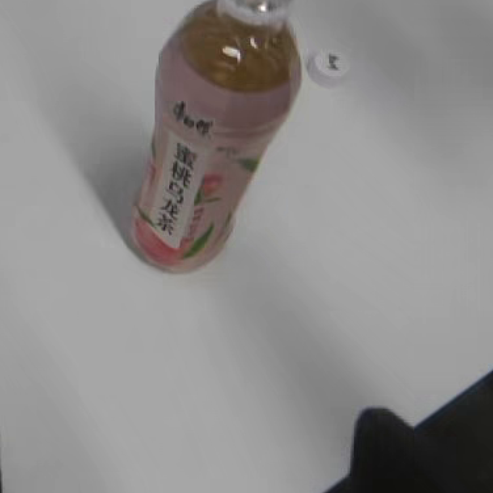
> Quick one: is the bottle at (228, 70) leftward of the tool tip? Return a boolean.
false
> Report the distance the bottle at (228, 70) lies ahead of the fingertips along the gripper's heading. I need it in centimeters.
17.0 centimeters
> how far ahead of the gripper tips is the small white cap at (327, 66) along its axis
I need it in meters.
0.411 meters
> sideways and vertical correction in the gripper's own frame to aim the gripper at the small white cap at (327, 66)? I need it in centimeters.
right: 11.9 centimeters, then up: 3.9 centimeters
